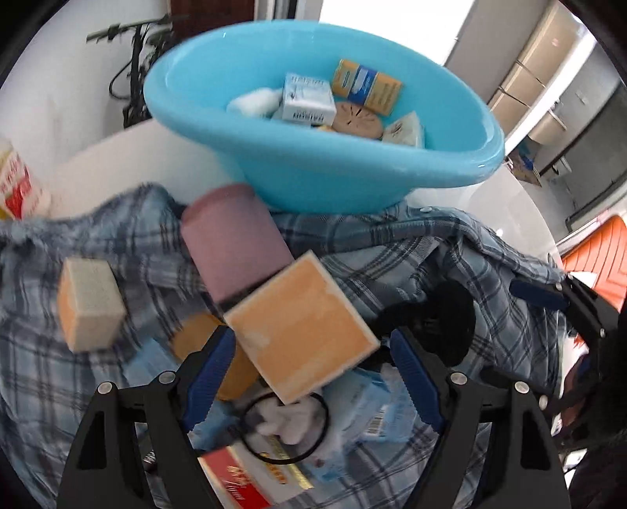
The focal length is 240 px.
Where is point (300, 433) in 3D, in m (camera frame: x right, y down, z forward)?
(-0.007, 0.097, 0.114)

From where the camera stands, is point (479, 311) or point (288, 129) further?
point (479, 311)

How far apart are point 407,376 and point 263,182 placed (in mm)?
145

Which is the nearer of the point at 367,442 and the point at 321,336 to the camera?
the point at 321,336

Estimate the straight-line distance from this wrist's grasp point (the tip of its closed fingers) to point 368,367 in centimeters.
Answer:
5.5

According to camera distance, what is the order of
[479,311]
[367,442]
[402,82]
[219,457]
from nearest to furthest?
[219,457] → [367,442] → [479,311] → [402,82]

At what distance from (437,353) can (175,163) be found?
308 millimetres

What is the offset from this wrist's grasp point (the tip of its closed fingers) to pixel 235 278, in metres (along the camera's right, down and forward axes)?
(-0.048, -0.026, 0.015)

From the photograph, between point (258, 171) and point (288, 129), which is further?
point (258, 171)

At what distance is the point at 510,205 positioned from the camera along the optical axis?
0.29m

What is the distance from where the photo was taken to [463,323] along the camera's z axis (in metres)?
0.14

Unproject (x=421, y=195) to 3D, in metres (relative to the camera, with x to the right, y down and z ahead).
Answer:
(0.121, -0.078, 0.243)

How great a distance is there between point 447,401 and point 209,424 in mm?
139

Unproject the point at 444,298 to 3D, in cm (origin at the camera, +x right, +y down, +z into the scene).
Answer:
(9.2, 2.4, 15.1)

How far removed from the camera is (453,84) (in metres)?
0.18

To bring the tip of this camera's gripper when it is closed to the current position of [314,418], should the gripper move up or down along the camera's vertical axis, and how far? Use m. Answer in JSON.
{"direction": "down", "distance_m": 0.059}

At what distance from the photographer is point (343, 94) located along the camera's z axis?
0.26 m

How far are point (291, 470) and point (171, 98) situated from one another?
0.746ft

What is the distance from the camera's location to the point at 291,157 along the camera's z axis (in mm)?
83

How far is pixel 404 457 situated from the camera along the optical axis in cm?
13.3

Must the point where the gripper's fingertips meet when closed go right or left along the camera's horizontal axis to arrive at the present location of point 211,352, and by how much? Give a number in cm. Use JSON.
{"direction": "left", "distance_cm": 4.1}

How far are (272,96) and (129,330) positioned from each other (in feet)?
0.92

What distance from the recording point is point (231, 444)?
11.8cm

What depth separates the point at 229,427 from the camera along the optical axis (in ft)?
0.43

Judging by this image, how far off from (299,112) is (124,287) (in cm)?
23.5

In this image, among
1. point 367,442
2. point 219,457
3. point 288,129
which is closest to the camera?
point 288,129

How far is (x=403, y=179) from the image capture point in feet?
0.29
